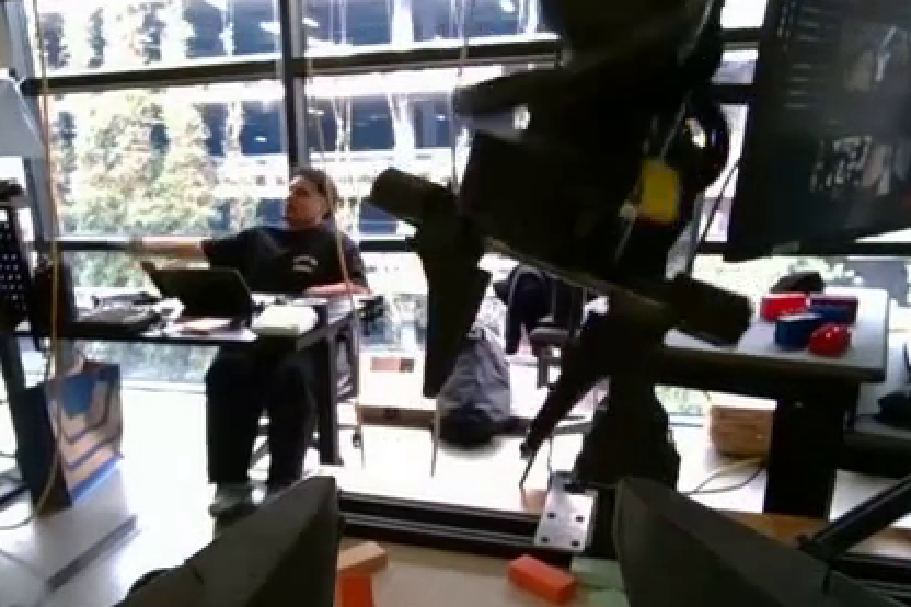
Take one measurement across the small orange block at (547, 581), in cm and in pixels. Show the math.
Real span ~ 6.3 cm
Endpoints: (511, 565), (573, 594)
Apparent span = sqrt((573 - 511)**2 + (594 - 565)**2) = 68 px
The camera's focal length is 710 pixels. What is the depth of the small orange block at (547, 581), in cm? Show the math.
Distance from the camera = focal length * real span / apparent span = 710 * 6.3 / 68 = 65.8 cm
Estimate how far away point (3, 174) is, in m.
3.475
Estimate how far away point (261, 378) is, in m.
2.332
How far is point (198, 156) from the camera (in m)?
3.453
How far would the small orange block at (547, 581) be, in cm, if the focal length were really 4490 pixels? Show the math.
Distance from the camera = focal length * real span / apparent span = 4490 * 6.3 / 68 = 416.0 cm
